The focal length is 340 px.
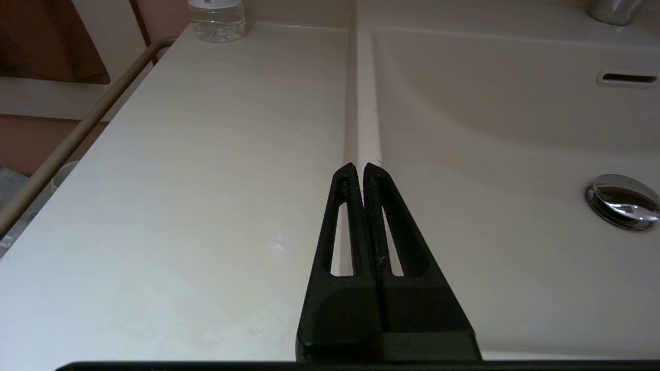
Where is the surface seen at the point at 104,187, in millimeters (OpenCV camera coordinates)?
(-198, -3, 290)

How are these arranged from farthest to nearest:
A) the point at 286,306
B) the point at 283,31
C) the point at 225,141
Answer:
the point at 283,31, the point at 225,141, the point at 286,306

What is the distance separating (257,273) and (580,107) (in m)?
0.384

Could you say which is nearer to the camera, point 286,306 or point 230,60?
point 286,306

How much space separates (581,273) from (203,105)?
1.306ft

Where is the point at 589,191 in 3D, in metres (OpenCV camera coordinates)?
(0.256, 0.001, 0.329)

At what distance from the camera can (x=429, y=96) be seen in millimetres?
368

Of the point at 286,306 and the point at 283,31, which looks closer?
the point at 286,306

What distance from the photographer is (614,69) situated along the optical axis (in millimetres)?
353

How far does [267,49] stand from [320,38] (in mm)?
81

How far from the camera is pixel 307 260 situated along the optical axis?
0.815 ft

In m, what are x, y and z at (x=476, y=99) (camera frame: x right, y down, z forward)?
(0.162, -0.102, 0.372)

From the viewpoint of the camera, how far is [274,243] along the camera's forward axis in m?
0.257

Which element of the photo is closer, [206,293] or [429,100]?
[206,293]

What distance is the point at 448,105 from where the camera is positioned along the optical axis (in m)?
0.373

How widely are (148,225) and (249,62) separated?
10.53 inches

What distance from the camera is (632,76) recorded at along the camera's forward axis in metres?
0.353

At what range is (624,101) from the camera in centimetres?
35.9

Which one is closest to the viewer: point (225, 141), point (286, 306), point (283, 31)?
point (286, 306)

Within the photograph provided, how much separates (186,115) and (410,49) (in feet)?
0.816

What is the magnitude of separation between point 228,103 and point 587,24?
0.416m

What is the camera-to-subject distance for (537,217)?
0.306m

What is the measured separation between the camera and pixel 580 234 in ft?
0.976
